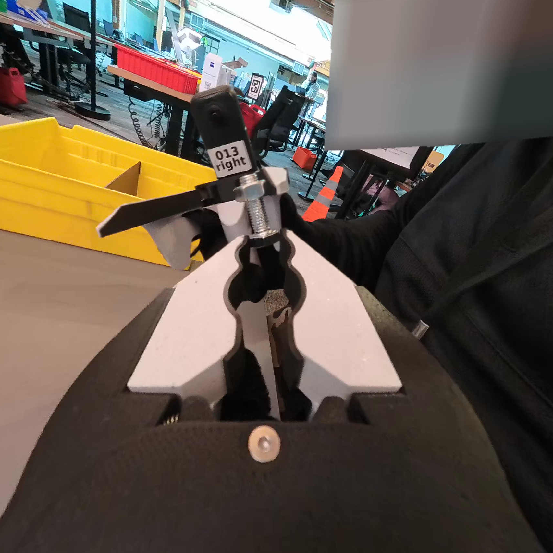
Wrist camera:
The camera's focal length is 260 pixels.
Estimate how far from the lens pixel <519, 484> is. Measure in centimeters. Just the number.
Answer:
16.1
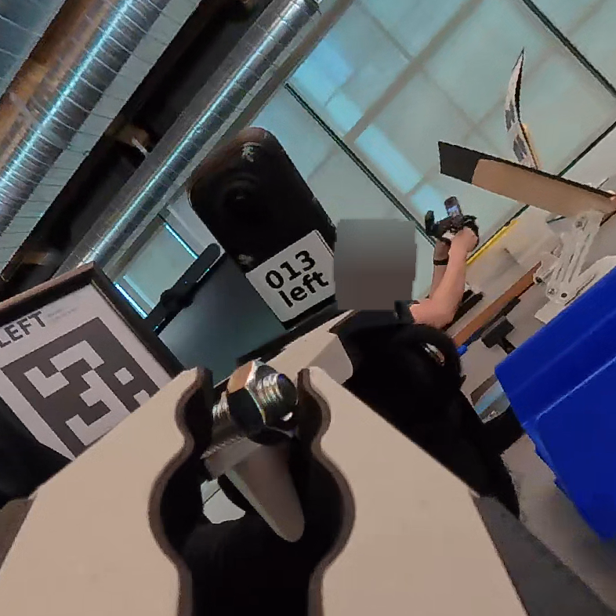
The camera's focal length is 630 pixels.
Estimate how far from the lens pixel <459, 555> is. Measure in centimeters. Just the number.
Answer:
8.1
